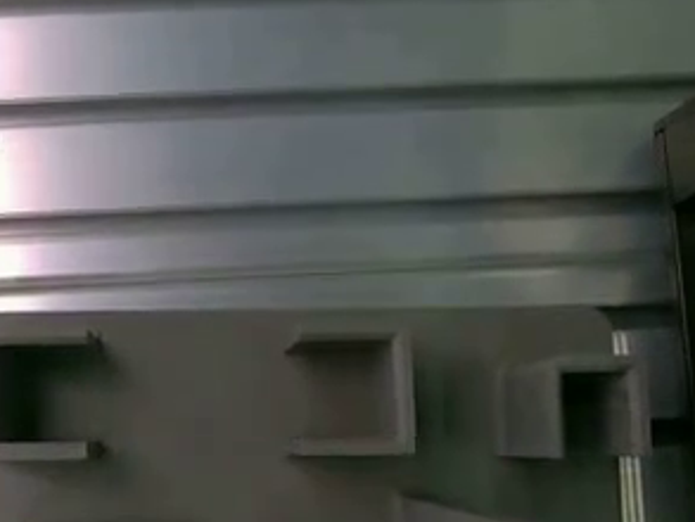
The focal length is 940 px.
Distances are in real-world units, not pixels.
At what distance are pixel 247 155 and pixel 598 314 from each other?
129mm

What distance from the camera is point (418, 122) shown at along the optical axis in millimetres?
337

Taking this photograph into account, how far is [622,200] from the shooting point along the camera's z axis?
0.35 metres

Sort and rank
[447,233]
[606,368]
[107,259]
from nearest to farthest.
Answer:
[606,368], [107,259], [447,233]

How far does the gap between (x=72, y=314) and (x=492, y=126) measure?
15.8 cm

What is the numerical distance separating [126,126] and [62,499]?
12.7 centimetres

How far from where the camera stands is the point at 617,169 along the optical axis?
1.138 feet

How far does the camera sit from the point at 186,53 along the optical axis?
0.33 metres

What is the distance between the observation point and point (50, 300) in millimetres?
305

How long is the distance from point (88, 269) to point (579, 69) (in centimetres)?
18.4

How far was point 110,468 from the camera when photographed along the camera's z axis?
0.956 feet

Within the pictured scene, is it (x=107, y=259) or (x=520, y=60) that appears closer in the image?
(x=107, y=259)

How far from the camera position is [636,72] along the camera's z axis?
0.35 m

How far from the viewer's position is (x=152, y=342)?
0.30 meters

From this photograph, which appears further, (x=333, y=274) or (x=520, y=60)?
(x=520, y=60)

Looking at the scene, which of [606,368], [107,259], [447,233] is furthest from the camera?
[447,233]

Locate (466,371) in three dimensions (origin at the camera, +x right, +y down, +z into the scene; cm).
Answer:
(3.8, 3.7, 31.9)

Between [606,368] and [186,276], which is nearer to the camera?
[606,368]

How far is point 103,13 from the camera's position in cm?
32.4

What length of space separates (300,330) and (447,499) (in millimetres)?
81

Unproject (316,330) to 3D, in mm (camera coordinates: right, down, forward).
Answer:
(-9, 20, 275)

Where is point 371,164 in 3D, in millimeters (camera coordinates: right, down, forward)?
(7, -32, 331)

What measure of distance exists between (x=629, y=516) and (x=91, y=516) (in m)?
0.18
